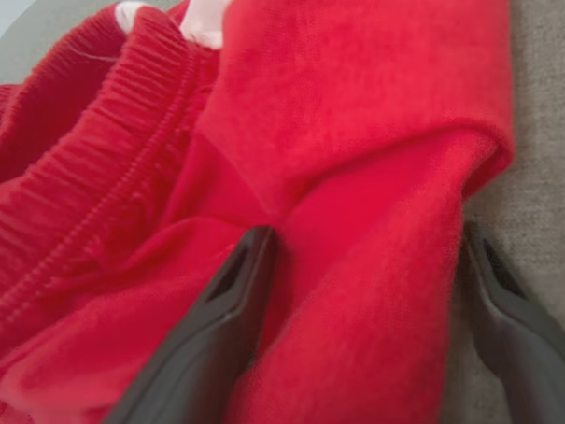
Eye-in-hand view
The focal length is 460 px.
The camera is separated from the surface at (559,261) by 80 millimetres.
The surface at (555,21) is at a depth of 100 millimetres.
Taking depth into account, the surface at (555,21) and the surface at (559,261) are 61 millimetres apart.
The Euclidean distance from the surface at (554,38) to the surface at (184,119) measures 101 millimetres.
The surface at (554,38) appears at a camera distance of 98 millimetres.
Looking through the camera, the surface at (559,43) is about 97 millimetres away.
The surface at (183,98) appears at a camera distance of 139 millimetres.
